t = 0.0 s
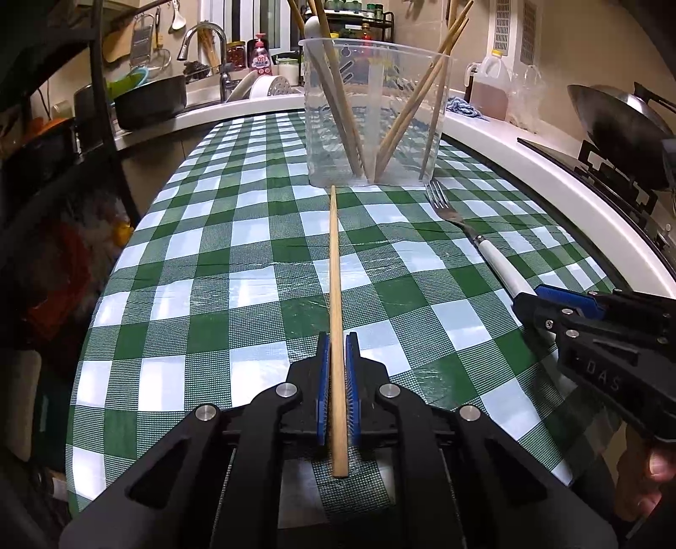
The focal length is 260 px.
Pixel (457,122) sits 383 mm from the camera.
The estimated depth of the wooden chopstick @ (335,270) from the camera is 160 mm.
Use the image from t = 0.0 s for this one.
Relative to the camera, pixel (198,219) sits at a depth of 214 mm.
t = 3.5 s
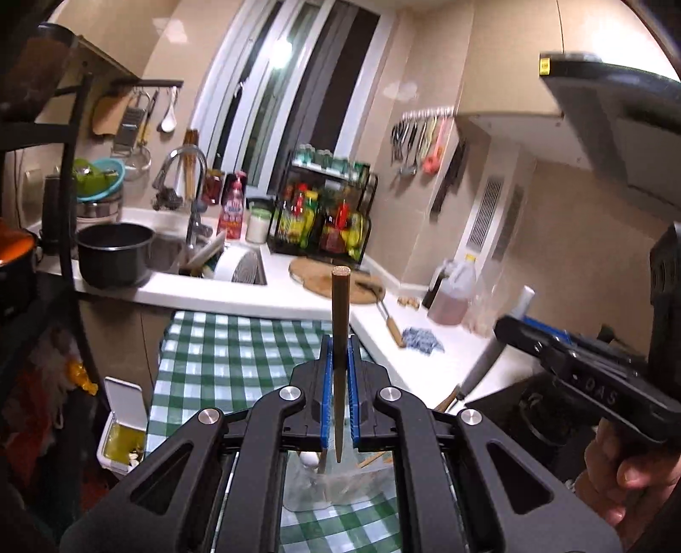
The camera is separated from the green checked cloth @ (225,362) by 478 mm.
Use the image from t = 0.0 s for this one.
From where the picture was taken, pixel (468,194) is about 268 mm away.
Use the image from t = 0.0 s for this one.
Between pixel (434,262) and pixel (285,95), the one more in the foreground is pixel (434,262).
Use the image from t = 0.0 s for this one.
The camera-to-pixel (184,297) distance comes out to 148 mm.
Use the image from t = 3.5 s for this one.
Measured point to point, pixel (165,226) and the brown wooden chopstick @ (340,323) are 1145 mm apart.
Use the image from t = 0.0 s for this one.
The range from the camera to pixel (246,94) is 679 mm.
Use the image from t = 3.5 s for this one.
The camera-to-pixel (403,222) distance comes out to 949 mm.
